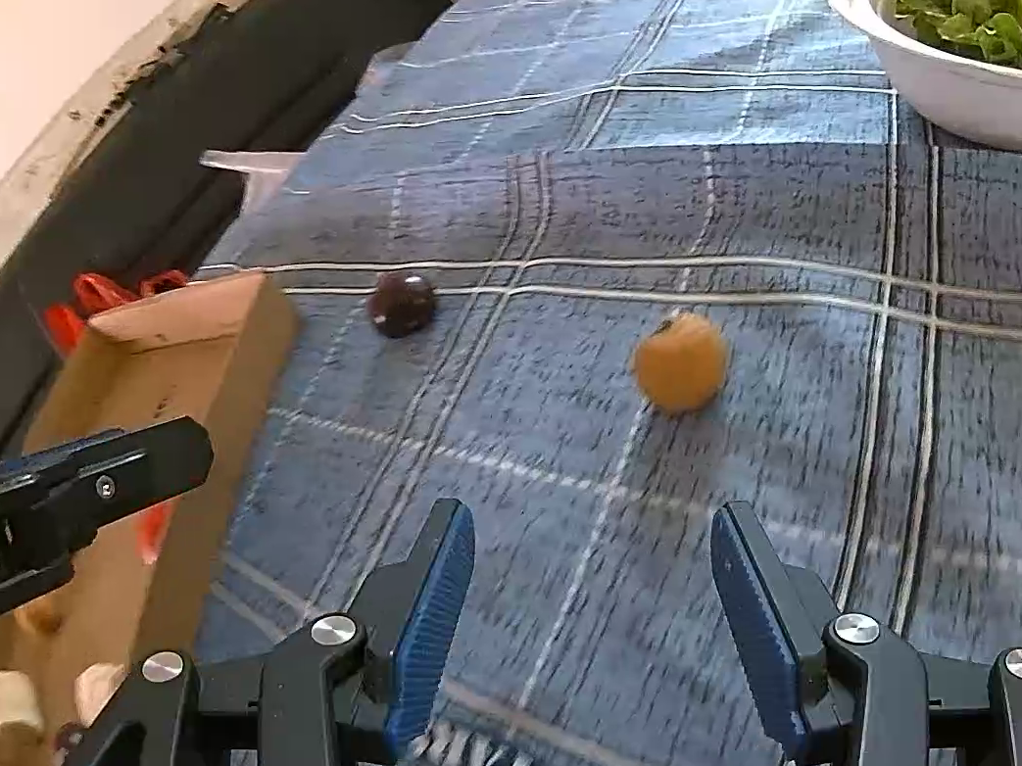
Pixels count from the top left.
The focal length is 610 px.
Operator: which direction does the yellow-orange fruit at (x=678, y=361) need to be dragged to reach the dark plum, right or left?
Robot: left
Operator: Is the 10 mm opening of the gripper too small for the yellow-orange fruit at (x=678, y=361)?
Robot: yes
